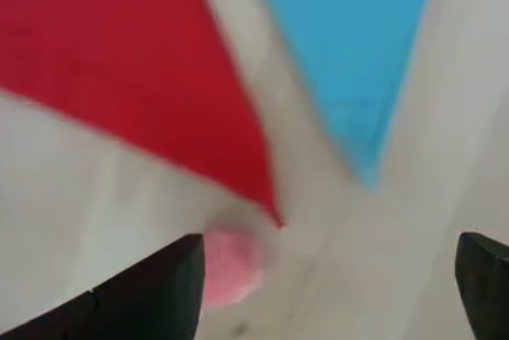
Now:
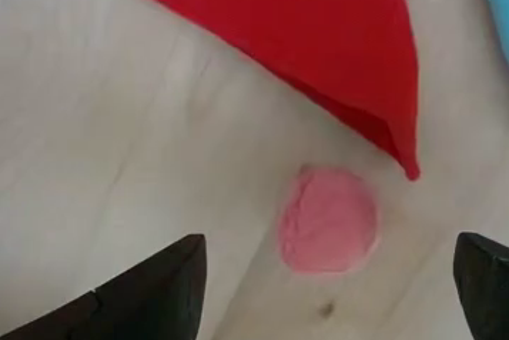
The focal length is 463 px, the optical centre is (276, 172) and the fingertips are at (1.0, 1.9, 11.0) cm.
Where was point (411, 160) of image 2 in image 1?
[274, 215]
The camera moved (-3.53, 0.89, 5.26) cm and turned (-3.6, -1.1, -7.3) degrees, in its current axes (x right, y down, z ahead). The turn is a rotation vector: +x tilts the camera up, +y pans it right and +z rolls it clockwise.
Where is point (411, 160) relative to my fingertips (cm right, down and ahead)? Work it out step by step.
In image 1: (274, 215)
Lens distortion: small
Without the rotation = (274, 215) rotated by (3.6, 1.1, 7.3) degrees = (279, 186)
Parallax in x = 279 - 411 = -132 px
Pixels from centre = 279 - 276 = 3 px
Depth = (focal length * move right - pixels from centre * move ahead) / parallax = (463 * (-3.53) - 3 * 5.26) / (-132) = (-1634.39 - 15.78) / (-132) = -1650.17 / (-132) = 12.5 cm
Right of the camera = (x - centre x) * depth / focal length = (411 - 276) * 12.5 / 463 = 3.6 cm
Down from the camera = (y - centre y) * depth / focal length = (160 - 172) * 12.5 / 463 = -0.3 cm
From the fingertips = (right, down, depth) - fingertips = (3.6, -0.3, 12.5) - (1.0, 1.9, 11.0) = (2.6, -2.2, 1.5) cm
Between the fingers? no
